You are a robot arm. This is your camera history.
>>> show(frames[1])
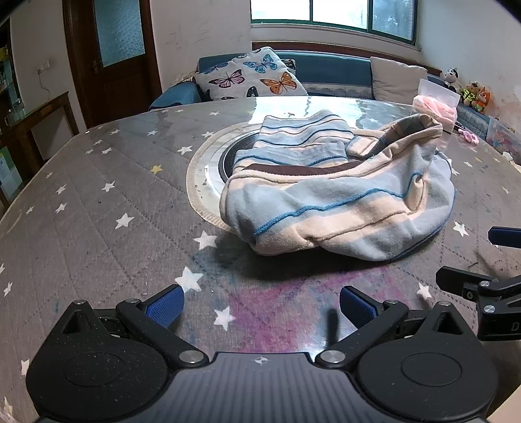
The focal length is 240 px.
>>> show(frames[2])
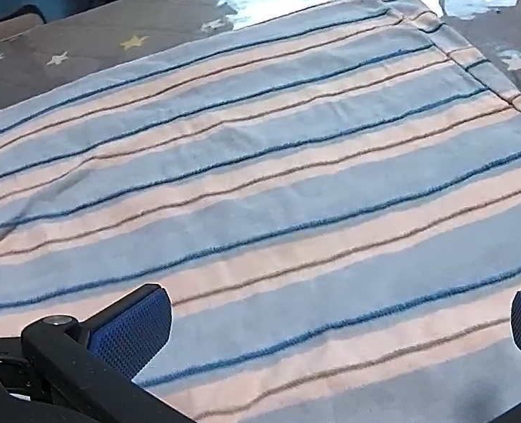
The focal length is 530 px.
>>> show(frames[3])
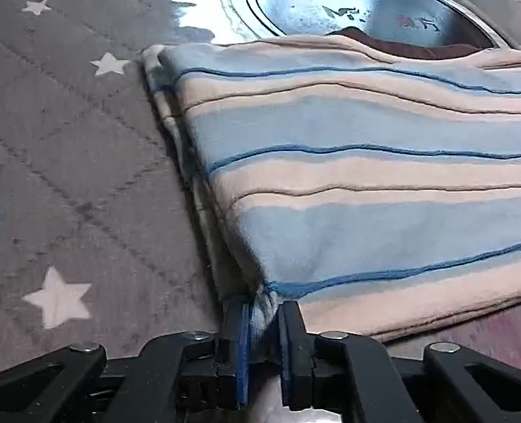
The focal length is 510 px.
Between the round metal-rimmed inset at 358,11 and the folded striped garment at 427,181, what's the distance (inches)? 8.7 inches
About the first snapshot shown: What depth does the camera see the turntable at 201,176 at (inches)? 11.5 inches
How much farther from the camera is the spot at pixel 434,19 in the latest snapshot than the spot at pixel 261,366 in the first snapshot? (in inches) 14.5 inches
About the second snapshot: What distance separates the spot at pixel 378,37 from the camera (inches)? 14.7 inches
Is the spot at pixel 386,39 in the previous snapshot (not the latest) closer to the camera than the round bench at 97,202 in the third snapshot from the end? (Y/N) N
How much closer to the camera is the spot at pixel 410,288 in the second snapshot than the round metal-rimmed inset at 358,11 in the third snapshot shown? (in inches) 7.1 inches
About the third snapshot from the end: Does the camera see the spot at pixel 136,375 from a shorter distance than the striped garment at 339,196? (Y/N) Y
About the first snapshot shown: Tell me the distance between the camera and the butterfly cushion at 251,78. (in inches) 52.2 inches
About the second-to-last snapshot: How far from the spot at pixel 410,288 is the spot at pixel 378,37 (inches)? 8.8 inches
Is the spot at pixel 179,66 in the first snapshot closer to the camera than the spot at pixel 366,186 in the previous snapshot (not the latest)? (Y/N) N
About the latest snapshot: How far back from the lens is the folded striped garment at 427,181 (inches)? 9.5 inches
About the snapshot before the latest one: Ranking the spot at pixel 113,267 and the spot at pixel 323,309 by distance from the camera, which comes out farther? the spot at pixel 113,267
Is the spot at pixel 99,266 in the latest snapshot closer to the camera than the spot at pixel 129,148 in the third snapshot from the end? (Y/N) Y
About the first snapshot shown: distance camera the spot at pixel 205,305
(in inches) 6.8 inches
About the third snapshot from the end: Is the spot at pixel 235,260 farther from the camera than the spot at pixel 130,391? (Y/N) Y
